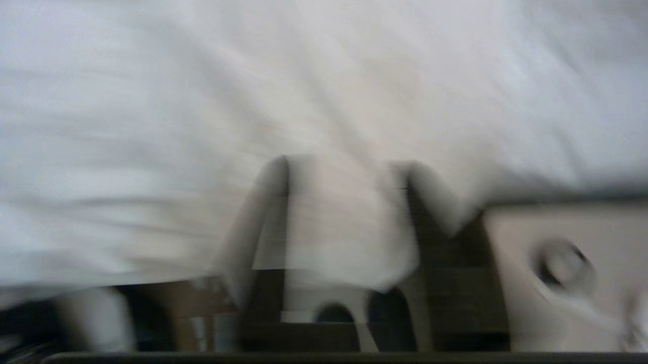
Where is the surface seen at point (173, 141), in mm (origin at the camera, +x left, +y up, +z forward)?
(146, 41, 313)

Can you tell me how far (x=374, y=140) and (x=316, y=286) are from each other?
0.17m

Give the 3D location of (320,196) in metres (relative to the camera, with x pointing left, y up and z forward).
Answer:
(0.006, -0.012, 0.317)

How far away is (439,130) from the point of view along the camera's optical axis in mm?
317

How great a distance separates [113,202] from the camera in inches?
12.70

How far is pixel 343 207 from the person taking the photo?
0.32m

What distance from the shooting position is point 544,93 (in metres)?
0.32

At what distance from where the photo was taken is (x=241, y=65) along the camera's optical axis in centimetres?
28.3

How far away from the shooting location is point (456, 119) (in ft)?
1.04

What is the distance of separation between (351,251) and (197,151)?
18.1 centimetres

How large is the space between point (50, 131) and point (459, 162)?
391mm

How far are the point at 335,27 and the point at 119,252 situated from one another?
320 mm

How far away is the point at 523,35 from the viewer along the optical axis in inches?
11.96

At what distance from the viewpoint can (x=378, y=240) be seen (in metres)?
0.34

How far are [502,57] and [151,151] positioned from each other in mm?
346

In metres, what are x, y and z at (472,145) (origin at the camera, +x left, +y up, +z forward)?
(-0.148, 0.040, 0.332)

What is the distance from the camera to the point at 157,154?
1.047ft

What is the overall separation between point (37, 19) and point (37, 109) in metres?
0.08
